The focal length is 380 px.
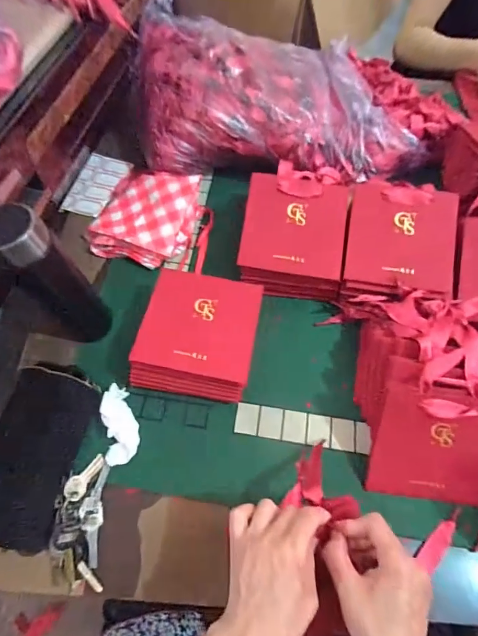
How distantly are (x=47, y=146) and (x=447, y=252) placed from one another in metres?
0.521

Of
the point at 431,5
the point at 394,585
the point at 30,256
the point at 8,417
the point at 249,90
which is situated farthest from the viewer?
the point at 431,5

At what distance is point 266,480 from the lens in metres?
0.468

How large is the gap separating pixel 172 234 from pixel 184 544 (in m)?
0.410

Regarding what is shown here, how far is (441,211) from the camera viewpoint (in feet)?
1.679

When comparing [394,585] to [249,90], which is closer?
[394,585]

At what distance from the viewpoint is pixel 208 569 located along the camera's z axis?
0.428 meters

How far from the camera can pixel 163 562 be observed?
427mm

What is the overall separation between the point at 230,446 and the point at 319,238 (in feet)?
0.992

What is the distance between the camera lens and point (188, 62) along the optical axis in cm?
57.8

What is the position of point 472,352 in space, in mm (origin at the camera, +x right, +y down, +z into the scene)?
(266, 39, 436)

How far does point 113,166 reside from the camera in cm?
68.2

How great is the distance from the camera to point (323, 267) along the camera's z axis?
1.719 ft

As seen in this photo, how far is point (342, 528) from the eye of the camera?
1.213 ft

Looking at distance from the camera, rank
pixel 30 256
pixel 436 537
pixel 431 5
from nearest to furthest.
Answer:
pixel 30 256, pixel 436 537, pixel 431 5

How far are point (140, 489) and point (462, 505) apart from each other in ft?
1.222

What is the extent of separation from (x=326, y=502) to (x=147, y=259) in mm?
411

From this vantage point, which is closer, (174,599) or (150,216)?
(174,599)

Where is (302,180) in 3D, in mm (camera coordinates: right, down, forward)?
(90, -197, 547)

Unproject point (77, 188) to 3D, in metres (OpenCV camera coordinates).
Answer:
(-0.276, -0.222, 0.655)

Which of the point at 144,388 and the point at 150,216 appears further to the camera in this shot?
the point at 150,216

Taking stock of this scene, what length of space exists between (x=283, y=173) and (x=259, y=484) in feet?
1.374

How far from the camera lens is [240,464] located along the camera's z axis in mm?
475
